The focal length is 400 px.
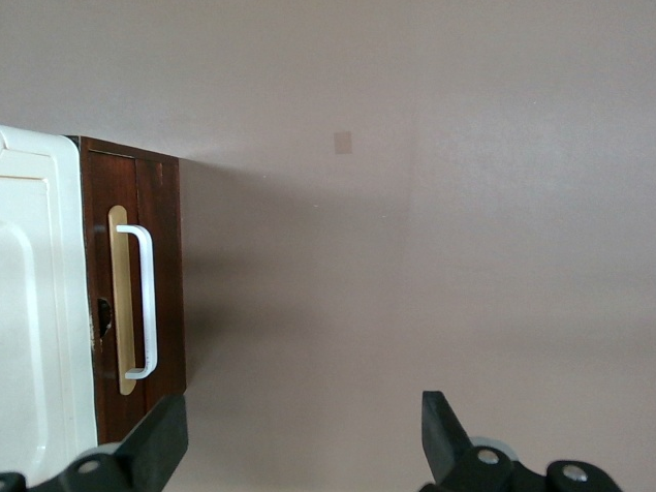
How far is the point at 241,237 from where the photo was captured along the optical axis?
0.568 metres

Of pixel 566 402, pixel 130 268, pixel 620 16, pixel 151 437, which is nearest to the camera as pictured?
pixel 151 437

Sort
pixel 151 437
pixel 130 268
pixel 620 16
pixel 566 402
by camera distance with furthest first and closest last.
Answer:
1. pixel 566 402
2. pixel 620 16
3. pixel 130 268
4. pixel 151 437

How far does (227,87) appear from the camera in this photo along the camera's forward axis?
1.768 ft

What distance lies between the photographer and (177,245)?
0.560m

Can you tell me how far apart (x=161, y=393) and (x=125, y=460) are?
47.0 cm

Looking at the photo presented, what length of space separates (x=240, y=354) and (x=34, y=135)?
1.273 ft

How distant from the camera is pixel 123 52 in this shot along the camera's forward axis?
540mm

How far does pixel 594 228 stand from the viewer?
53.9cm

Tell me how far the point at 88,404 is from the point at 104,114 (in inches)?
15.08

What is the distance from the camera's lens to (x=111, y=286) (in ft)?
1.351

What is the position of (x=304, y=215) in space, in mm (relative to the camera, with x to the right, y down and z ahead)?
(-33, -42, 559)

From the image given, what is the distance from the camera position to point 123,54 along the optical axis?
0.540 meters

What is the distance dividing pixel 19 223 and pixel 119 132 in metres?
0.299

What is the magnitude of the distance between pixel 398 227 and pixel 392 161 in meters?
0.090

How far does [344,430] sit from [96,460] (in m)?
0.557

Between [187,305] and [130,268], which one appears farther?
[187,305]

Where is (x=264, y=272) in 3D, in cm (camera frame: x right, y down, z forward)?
(-9.0, 3.8, 57.4)

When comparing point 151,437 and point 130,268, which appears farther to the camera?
point 130,268

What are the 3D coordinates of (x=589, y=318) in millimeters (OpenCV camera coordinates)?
(369, 103, 558)

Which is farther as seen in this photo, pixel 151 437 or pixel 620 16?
pixel 620 16

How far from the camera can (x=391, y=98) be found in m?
0.529

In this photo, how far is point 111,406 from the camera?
1.364 feet
